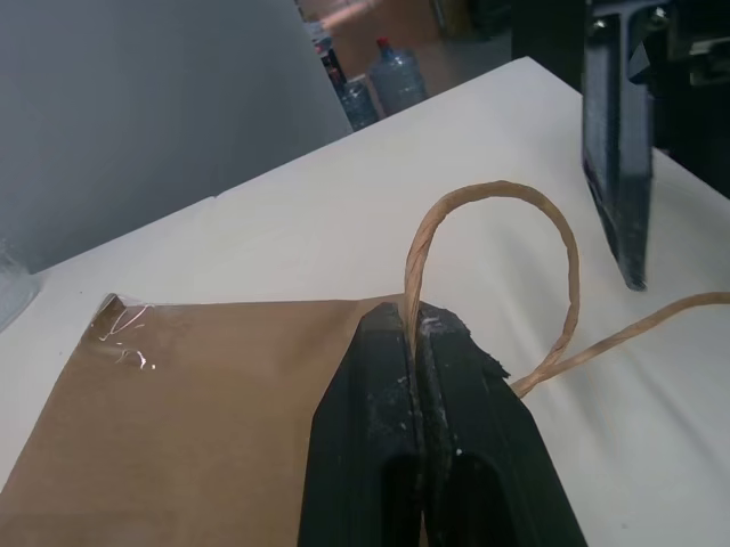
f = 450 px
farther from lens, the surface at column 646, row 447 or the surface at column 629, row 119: The surface at column 646, row 447
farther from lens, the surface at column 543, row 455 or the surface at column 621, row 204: The surface at column 621, row 204
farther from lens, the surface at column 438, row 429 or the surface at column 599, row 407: The surface at column 599, row 407
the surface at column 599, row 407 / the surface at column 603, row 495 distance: 3 centimeters
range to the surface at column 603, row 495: 14 centimeters
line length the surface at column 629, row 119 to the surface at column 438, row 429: 10 centimeters
